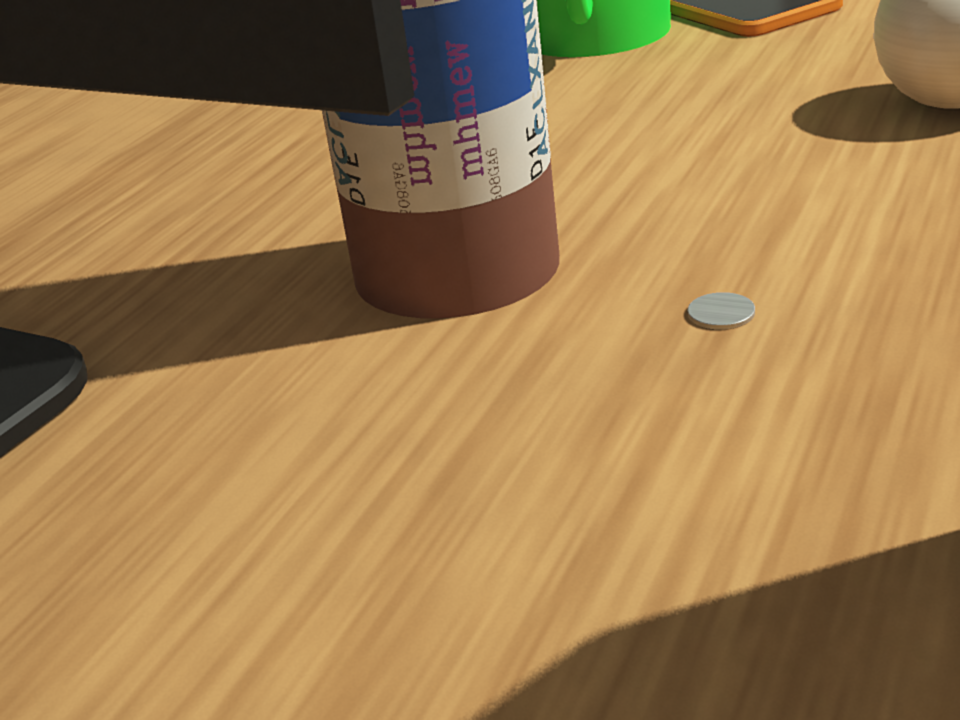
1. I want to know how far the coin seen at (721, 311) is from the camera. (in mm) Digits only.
414
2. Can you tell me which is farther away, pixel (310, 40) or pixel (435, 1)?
pixel (435, 1)
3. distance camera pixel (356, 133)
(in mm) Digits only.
410
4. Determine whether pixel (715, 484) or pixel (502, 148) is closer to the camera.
pixel (715, 484)
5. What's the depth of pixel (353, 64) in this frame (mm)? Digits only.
206
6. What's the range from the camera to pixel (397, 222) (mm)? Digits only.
421
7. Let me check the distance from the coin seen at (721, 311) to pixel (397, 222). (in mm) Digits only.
110
